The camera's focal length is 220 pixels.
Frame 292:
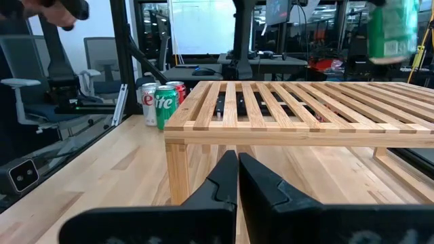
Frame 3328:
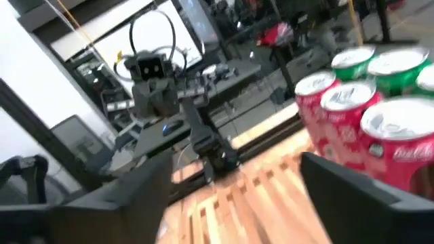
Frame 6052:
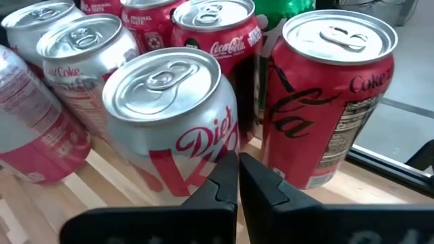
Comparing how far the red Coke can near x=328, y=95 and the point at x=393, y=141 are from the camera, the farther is the point at x=393, y=141.
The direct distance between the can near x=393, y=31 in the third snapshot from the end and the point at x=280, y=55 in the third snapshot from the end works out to 90.0 centimetres.
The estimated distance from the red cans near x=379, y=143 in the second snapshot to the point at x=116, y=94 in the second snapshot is 39.2 centimetres.
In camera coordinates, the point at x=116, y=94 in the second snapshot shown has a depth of 39.4 centimetres.
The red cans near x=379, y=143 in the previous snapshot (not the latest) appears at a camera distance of 17.7 centimetres.
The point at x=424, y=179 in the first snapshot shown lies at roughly 40.1 centimetres from the camera.
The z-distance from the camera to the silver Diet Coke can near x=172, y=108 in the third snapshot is 9.4 centimetres.
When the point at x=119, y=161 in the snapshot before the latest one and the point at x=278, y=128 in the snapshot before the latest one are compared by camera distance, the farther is the point at x=119, y=161 in the snapshot before the latest one.
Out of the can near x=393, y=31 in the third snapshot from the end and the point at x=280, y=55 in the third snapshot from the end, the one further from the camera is the point at x=280, y=55 in the third snapshot from the end.
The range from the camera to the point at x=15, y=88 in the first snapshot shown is 165.8 centimetres.
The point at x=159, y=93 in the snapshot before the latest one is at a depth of 34.6 centimetres.
